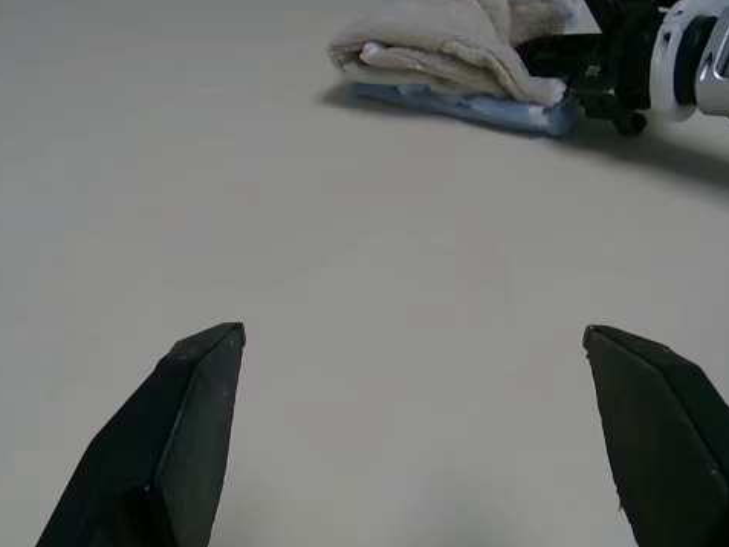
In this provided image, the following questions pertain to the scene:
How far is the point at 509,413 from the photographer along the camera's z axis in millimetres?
262

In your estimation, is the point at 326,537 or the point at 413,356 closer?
the point at 326,537

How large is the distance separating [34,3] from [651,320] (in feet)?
3.049

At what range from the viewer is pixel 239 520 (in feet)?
0.735

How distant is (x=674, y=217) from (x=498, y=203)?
4.35 inches

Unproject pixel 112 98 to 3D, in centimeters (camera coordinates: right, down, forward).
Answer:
(-25.2, -17.4, 59.9)

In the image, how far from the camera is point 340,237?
379 mm

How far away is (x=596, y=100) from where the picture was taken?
16.20 inches

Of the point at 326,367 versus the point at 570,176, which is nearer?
the point at 326,367

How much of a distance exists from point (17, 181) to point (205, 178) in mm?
149

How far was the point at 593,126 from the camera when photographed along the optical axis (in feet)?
1.635

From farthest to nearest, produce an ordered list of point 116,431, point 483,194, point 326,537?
point 483,194
point 326,537
point 116,431

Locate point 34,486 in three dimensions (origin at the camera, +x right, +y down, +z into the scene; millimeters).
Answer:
(-135, 87, 240)

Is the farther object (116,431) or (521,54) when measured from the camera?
(521,54)

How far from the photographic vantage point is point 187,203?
0.422m

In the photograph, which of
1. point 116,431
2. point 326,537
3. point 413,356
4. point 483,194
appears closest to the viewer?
point 116,431

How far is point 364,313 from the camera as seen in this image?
319 millimetres

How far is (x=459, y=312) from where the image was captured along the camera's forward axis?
31.8 centimetres

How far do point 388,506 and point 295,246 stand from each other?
18.7 centimetres

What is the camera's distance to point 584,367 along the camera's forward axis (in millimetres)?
284

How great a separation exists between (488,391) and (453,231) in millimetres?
135

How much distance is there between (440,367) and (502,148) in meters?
0.243

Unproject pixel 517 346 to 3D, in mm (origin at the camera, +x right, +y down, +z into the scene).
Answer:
(75, 36, 297)
